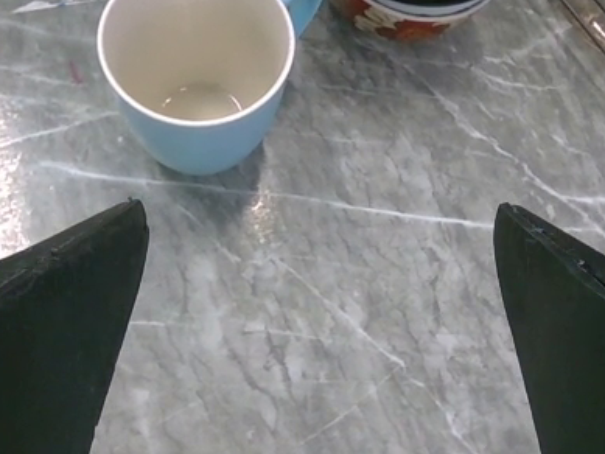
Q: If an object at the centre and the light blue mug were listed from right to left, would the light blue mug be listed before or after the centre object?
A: after
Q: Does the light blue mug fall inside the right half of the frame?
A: no
